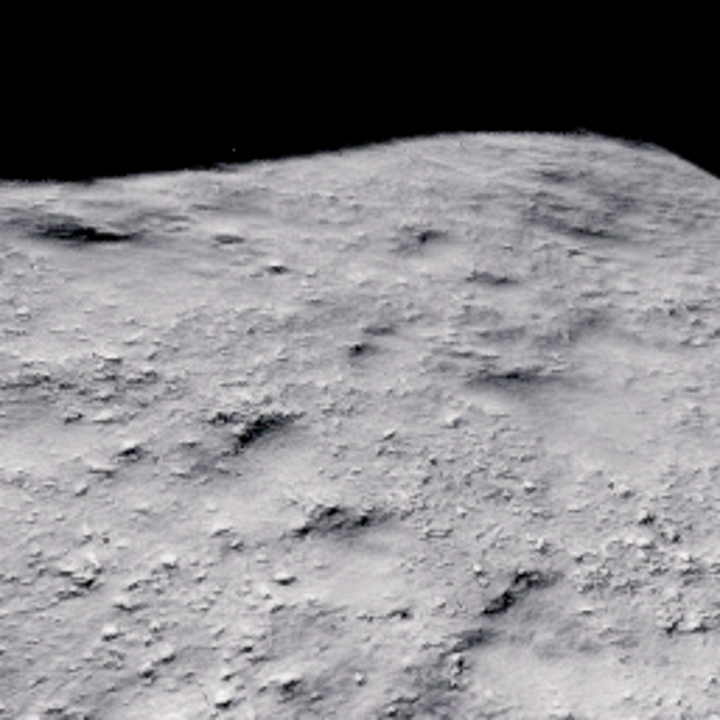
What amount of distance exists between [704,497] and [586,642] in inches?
77.3

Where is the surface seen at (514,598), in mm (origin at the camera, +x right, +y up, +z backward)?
(985, -1435, -5745)

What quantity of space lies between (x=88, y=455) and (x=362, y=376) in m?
2.13

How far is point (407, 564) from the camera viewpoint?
5873 millimetres

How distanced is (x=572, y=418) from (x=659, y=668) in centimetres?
244

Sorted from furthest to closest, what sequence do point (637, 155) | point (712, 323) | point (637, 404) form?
point (637, 155) > point (712, 323) > point (637, 404)

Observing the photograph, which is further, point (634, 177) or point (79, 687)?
point (634, 177)

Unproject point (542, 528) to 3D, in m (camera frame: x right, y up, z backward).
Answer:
(1.28, -1.13, -6.30)

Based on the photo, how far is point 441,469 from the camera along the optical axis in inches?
262

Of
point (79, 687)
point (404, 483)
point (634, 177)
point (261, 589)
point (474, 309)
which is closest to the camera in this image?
point (79, 687)

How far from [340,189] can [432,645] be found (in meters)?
6.60

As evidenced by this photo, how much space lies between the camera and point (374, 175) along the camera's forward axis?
37.6ft

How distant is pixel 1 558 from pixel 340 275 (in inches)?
165

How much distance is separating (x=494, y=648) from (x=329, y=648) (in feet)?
3.05

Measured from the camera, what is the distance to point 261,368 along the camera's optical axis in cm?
738

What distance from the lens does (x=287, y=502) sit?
6176 millimetres

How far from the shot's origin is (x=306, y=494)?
6.27m

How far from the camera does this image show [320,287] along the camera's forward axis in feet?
28.3

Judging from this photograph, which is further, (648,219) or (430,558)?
(648,219)

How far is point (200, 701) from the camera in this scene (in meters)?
4.95

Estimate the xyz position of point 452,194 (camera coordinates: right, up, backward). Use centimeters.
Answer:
(121, 214, -1137)

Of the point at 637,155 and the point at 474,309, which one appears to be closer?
the point at 474,309

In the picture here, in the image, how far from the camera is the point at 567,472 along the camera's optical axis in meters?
6.84
